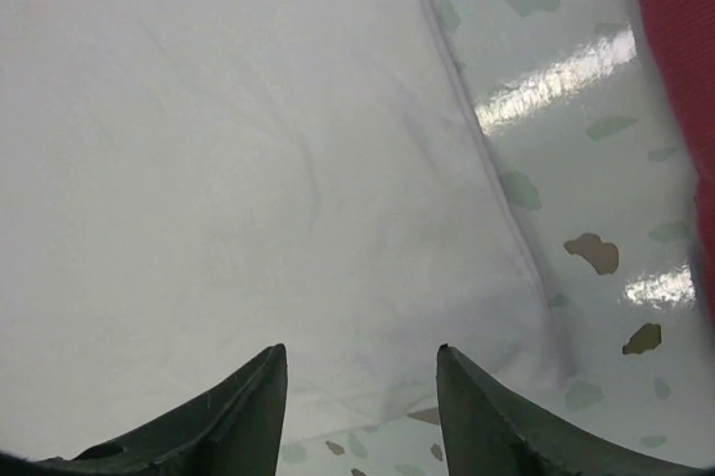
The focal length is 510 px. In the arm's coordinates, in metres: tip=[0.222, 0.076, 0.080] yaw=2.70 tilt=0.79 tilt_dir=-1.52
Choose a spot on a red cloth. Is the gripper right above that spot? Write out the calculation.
Red cloth: pixel (705, 27)
Where the gripper would land: (434, 310)
Offset right in the image ≈ 0.083 m
Offset up in the image ≈ 0.092 m
Image right, in the arm's axes = (cos(yaw), sin(yaw)) = (cos(2.70), sin(2.70)) = (-0.904, 0.427)
Image up, in the arm's axes = (-sin(yaw), cos(yaw)) = (-0.427, -0.904)
Move = offset right · image right + offset up · image up = 0.083 · (-0.904, 0.427) + 0.092 · (-0.427, -0.904) = (-0.114, -0.048) m
New position = tip + move = (0.222, 0.076) + (-0.114, -0.048) = (0.108, 0.028) m
Length of the move = √((-0.114)² + (-0.048)²) = 0.124 m
Lined up (within 0.02 m)? 0.124 ≥ 0.02, so no
